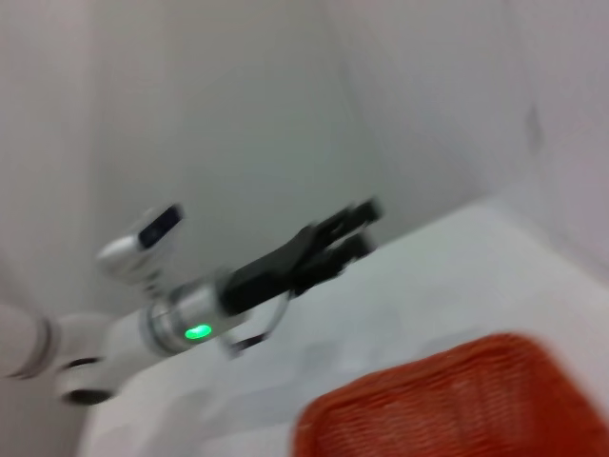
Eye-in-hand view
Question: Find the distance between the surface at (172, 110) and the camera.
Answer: 0.784 m

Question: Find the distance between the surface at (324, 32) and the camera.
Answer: 0.783 m

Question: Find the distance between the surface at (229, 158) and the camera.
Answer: 0.828 m

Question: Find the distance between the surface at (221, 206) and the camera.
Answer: 0.853 m

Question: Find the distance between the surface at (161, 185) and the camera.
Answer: 0.821 m

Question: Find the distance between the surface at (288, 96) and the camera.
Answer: 0.811 m

